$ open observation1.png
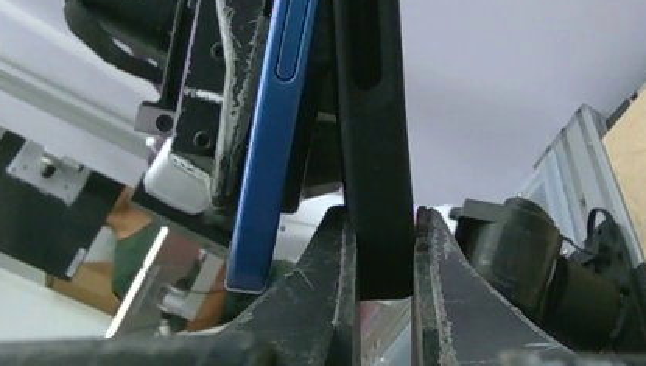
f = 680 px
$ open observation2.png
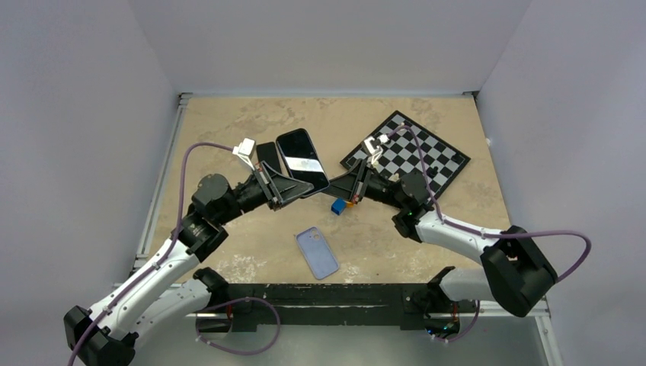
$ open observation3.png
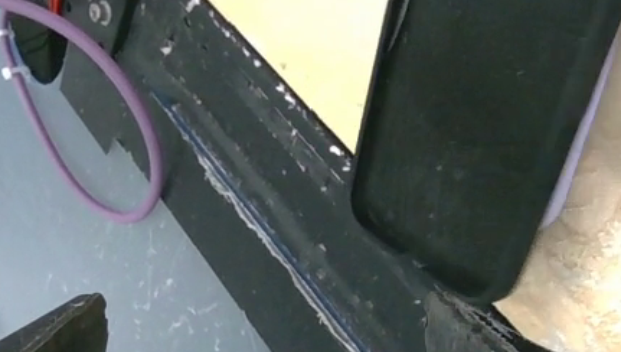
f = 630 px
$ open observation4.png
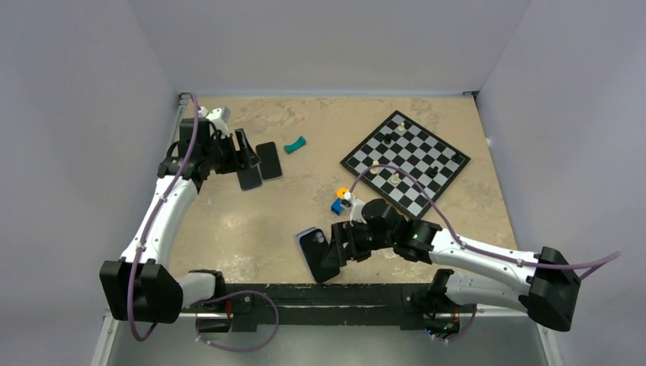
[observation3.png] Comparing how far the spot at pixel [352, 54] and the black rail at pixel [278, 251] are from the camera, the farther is the black rail at pixel [278, 251].
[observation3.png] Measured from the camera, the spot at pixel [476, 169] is 0.22 m away.
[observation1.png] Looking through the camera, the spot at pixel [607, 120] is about 0.73 m away.
